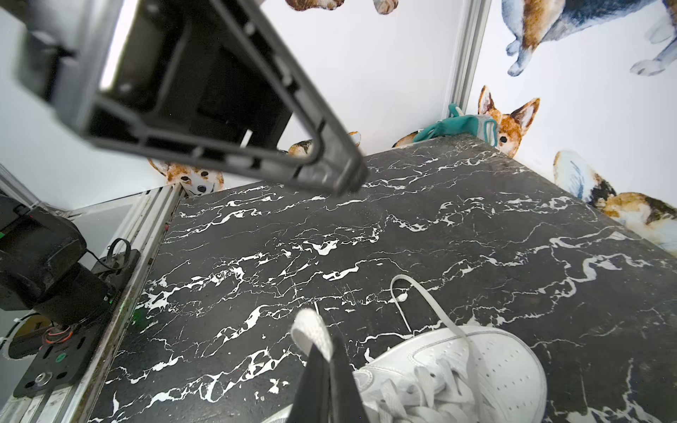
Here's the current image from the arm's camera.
Query: Distance of the spot at pixel (333, 307) from the lens?
Result: 30.5 cm
Query: Depth ordering question: the spot at pixel (485, 344) in front of the spot at pixel (577, 138) relative to the camera?
Result: yep
Query: From where the camera stands, is the spot at pixel (518, 119) or the spot at pixel (467, 312) closer?
Result: the spot at pixel (467, 312)
